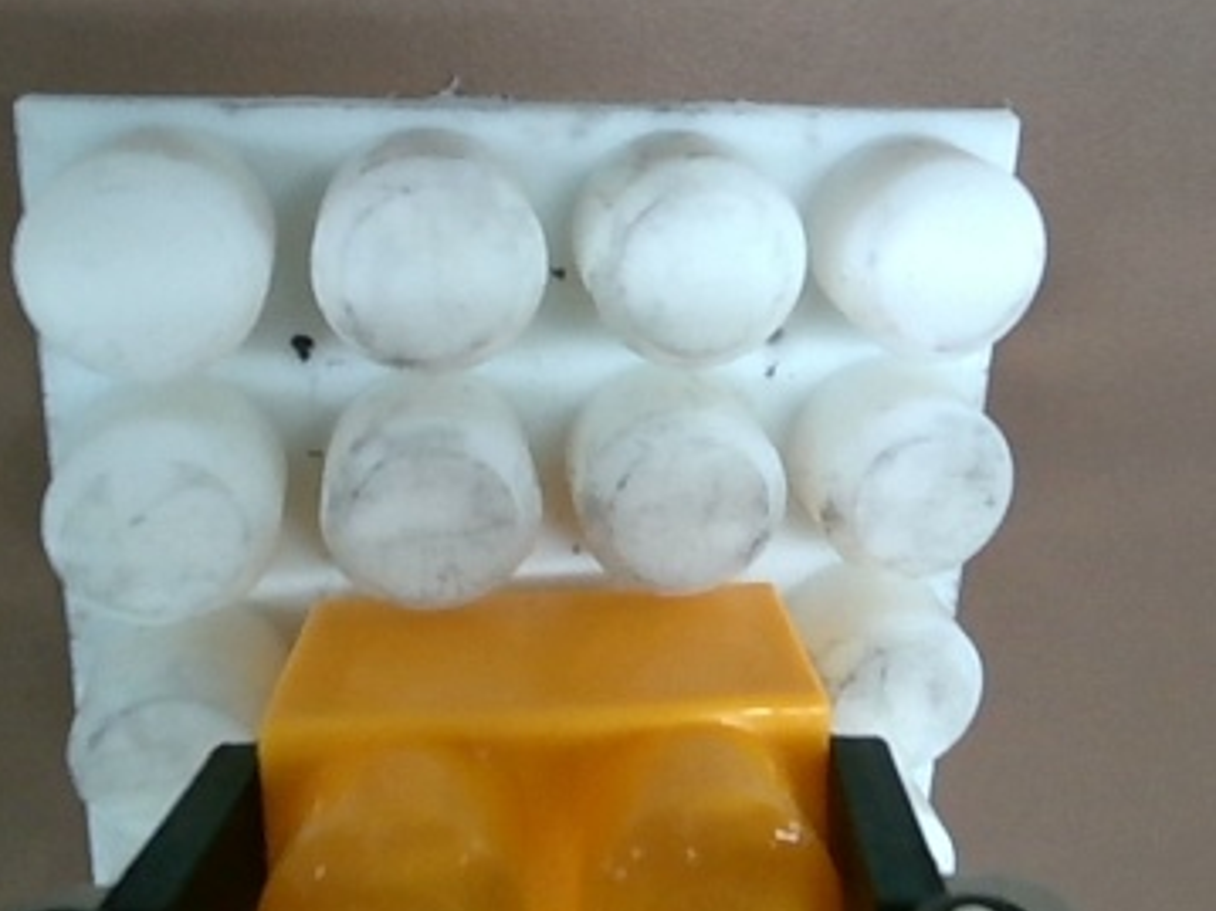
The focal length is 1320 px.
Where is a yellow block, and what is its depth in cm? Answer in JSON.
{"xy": [526, 777], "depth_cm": 14.0}
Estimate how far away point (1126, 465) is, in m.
0.206
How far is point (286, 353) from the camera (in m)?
0.168
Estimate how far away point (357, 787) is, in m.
0.132
